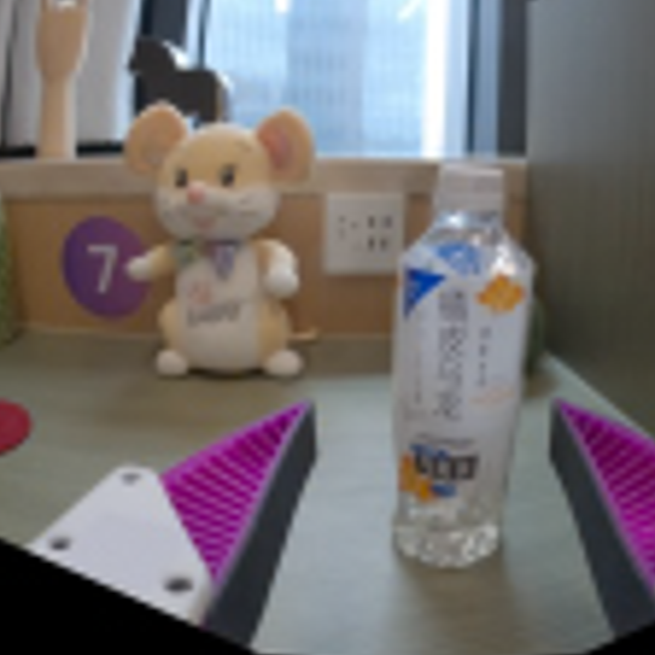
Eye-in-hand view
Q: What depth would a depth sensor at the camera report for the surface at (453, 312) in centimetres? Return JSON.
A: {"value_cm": 21.6}
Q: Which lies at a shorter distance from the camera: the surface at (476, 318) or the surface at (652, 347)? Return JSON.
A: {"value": "surface at (476, 318)"}
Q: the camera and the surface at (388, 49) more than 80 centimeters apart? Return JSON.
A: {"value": true}
